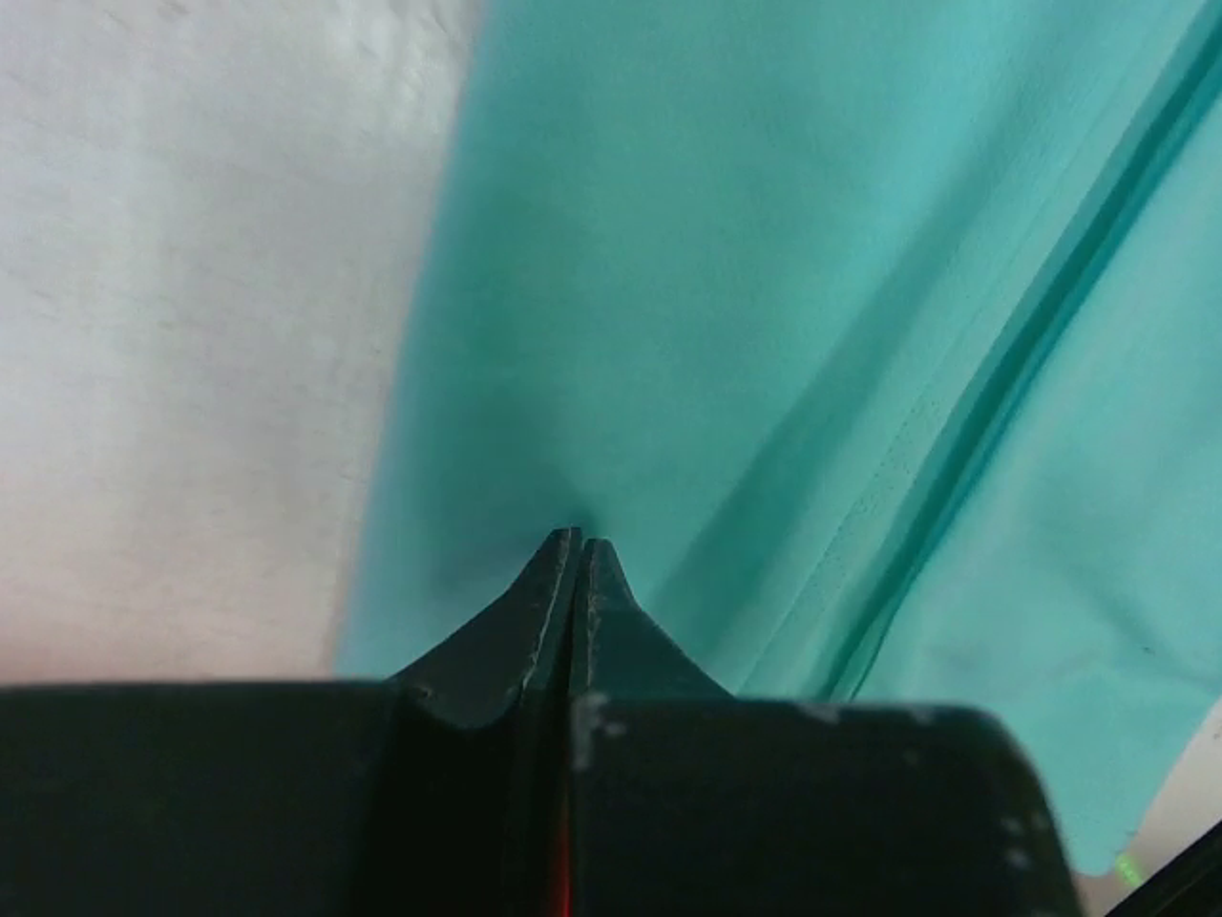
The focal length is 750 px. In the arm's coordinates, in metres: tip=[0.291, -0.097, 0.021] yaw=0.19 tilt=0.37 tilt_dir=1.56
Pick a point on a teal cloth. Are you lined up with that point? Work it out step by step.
Teal cloth: at (821, 304)
Spot straight below the gripper: (580, 518)
Offset right in the picture ≈ 0.045 m
Offset up in the picture ≈ 0.045 m
Picture right, in the arm's axes = (cos(yaw), sin(yaw)) = (cos(0.19), sin(0.19)) = (0.982, 0.189)
Picture up, in the arm's axes = (-sin(yaw), cos(yaw)) = (-0.189, 0.982)
Move = offset right × picture right + offset up × picture up = 0.045 × (0.982, 0.189) + 0.045 × (-0.189, 0.982) = (0.036, 0.053) m
New position = tip + move = (0.291, -0.097) + (0.036, 0.053) = (0.327, -0.044) m
Length of the move = √(0.036² + 0.053²) = 0.064 m
Lined up (within 0.02 m)? 0.064 ≥ 0.02, so no
